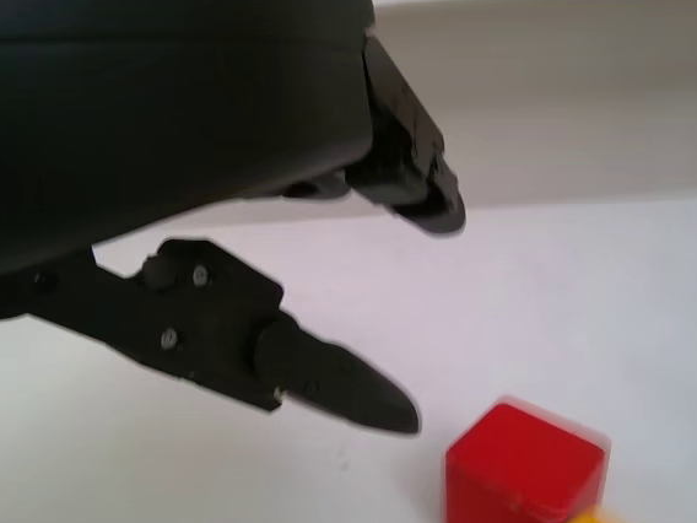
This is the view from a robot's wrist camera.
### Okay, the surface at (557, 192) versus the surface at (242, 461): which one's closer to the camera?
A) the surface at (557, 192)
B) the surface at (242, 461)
B)

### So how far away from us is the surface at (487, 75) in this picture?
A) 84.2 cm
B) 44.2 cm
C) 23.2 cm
B)

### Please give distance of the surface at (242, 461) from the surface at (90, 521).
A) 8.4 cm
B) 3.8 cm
A)

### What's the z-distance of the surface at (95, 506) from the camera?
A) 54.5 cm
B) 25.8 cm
B)

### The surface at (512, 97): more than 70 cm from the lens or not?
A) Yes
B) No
B)

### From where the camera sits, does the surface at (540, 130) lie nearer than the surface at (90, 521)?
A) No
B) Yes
A)

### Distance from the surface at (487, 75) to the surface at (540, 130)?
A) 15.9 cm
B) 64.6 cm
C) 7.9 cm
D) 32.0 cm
C)

